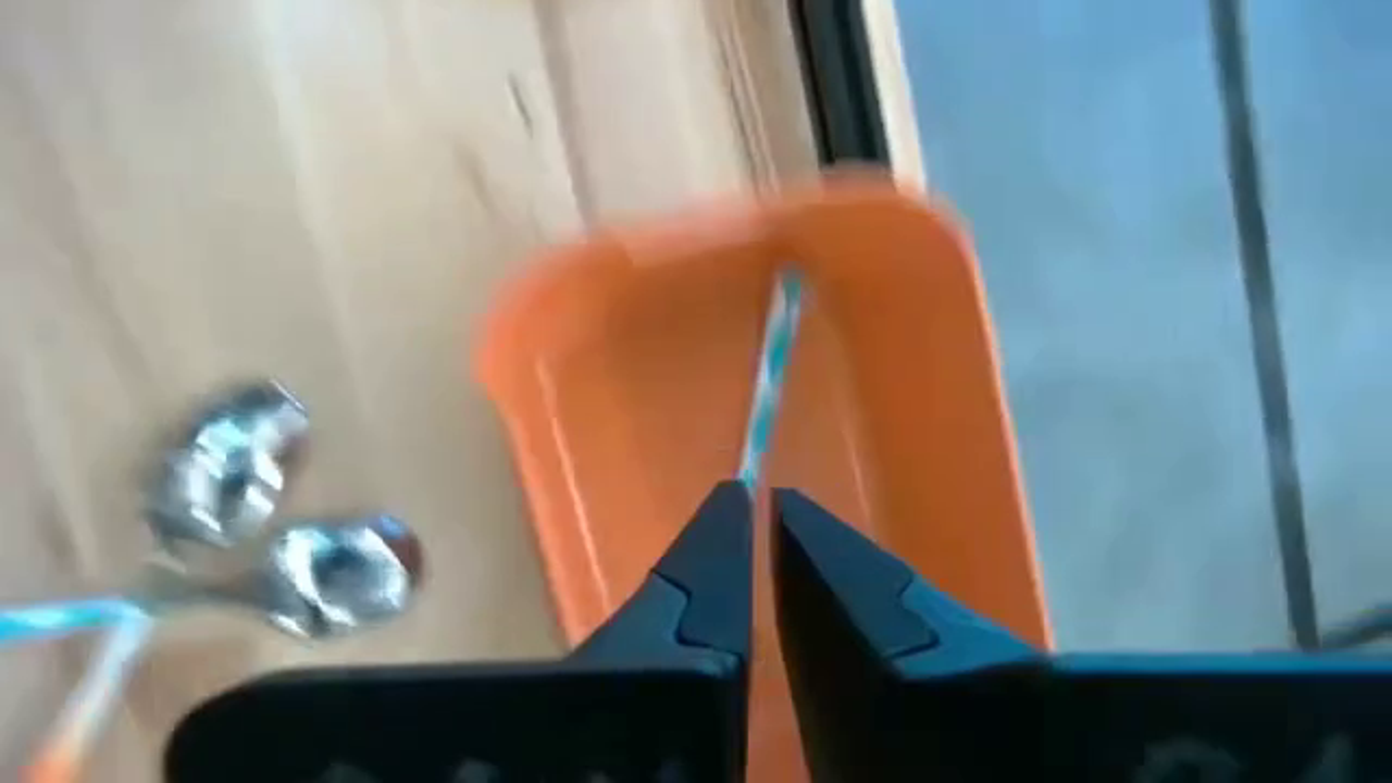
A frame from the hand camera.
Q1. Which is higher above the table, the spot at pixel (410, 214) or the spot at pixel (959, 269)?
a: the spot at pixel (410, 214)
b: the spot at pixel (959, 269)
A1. b

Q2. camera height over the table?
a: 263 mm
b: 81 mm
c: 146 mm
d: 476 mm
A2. a

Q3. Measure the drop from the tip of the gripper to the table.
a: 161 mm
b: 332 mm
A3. a

